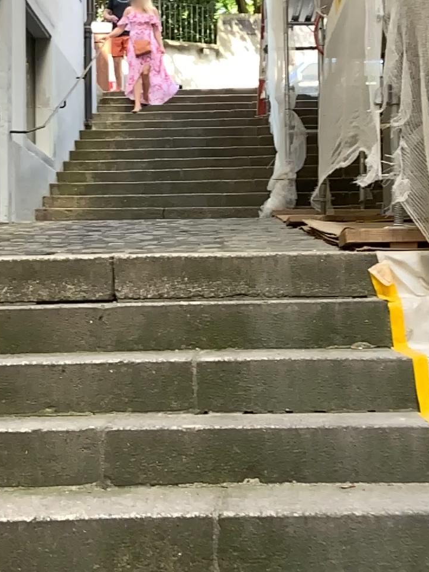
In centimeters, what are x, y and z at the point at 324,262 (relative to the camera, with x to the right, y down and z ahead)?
(41, -9, 353)

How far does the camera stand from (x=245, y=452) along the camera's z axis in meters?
2.58

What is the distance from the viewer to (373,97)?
4079 mm

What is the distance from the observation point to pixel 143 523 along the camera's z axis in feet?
7.54

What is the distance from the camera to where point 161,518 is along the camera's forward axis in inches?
90.7

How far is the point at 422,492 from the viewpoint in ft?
7.64

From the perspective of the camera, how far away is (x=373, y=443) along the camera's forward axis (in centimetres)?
257

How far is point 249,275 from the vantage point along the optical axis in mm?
3419

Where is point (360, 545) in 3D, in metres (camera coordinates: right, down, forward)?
(0.35, 0.62, 2.23)

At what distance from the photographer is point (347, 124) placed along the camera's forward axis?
14.9 ft

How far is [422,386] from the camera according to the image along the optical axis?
277cm
